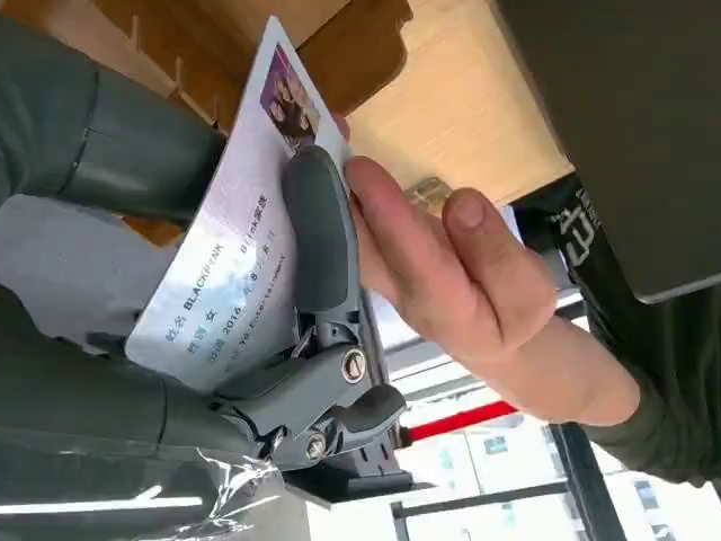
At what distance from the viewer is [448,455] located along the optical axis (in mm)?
3578

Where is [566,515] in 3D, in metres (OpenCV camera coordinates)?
(1.229, 1.478, 3.016)

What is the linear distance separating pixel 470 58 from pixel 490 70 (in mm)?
28

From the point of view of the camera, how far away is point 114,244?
1.81 metres

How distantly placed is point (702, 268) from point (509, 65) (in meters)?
0.28

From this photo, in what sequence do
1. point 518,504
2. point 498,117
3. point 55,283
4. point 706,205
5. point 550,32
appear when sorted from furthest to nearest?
point 518,504 > point 55,283 > point 498,117 > point 550,32 > point 706,205

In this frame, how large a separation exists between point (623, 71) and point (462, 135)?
24.9 cm

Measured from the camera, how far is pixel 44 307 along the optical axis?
214.8 centimetres

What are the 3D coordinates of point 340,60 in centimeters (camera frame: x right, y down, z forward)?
(-1.0, -10.4, 24.1)

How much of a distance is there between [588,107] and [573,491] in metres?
3.23

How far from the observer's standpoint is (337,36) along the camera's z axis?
248 millimetres

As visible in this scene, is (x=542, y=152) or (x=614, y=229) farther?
(x=542, y=152)

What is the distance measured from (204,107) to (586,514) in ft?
10.80

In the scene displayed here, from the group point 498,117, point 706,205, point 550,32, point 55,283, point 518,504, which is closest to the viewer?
point 706,205

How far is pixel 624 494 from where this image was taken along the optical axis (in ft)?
9.49

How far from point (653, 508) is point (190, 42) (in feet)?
11.09

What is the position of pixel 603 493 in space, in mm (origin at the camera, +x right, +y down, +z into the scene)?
(1382, 1278, 2889)

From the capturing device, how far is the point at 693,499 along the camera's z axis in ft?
8.92

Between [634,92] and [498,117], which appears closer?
[634,92]

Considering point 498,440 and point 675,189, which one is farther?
point 498,440

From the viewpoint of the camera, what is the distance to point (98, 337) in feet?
8.38

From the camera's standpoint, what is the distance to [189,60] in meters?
0.25

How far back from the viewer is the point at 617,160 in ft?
0.76
